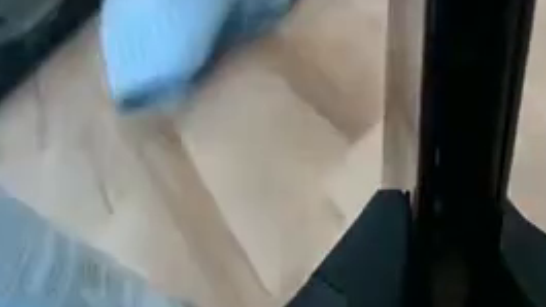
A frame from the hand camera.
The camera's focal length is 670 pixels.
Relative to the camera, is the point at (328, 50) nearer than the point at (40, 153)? yes
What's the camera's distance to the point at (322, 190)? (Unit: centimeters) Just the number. 29.6
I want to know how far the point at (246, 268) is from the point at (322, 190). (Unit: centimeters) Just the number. 4.6
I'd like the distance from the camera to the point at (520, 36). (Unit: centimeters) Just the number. 6.3
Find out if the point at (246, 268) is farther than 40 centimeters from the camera no
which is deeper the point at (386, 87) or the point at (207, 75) point at (207, 75)
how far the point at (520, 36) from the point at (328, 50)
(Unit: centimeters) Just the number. 30.2
